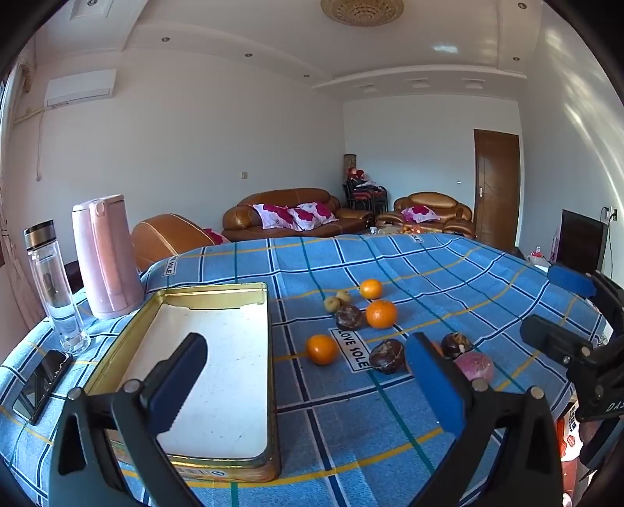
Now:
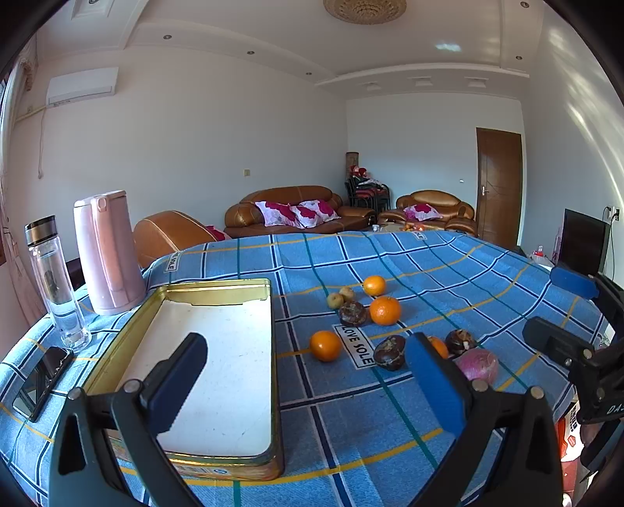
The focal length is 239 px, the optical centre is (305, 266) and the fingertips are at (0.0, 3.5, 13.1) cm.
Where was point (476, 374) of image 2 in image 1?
[474, 375]
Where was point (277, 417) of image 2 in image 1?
[273, 419]
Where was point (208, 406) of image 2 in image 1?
[205, 409]
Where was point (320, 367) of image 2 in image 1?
[316, 370]
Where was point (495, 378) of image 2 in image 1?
[491, 380]
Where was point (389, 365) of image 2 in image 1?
[385, 368]
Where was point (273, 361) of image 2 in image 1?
[270, 365]
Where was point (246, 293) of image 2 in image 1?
[243, 297]
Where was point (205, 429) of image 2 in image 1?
[203, 432]
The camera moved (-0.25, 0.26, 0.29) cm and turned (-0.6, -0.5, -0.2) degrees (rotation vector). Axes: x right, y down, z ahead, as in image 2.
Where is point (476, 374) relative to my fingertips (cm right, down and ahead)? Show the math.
Match in image 1: (474, 375)
Lens distortion: too large to triangulate
Estimated depth: about 16.4 cm
Right of the camera: about 16.1 cm
Down from the camera: about 10.1 cm
From the fingertips = (right, down, depth) - fingertips = (16.1, 10.1, 16.4) - (0.0, 3.5, 13.1) = (16.1, 6.6, 3.3) cm
Would closing now pinch that exact spot? no
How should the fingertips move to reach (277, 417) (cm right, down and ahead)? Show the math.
Match in image 1: (273, 419)
Lens distortion: too large to triangulate
Estimated depth: about 14.9 cm
Right of the camera: about -2.1 cm
Down from the camera: about 11.0 cm
From the fingertips = (right, down, depth) - fingertips = (-2.1, 11.0, 14.9) - (0.0, 3.5, 13.1) = (-2.1, 7.5, 1.8) cm
Would closing now pinch that exact spot? no
